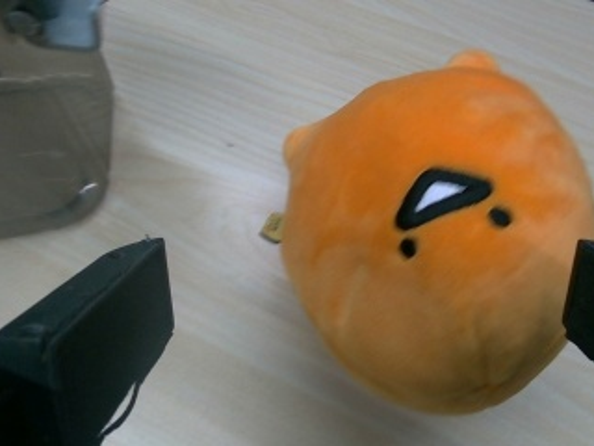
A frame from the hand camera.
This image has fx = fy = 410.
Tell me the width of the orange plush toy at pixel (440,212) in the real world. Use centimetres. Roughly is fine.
11 cm
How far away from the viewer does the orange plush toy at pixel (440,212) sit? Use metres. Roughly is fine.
0.11 m
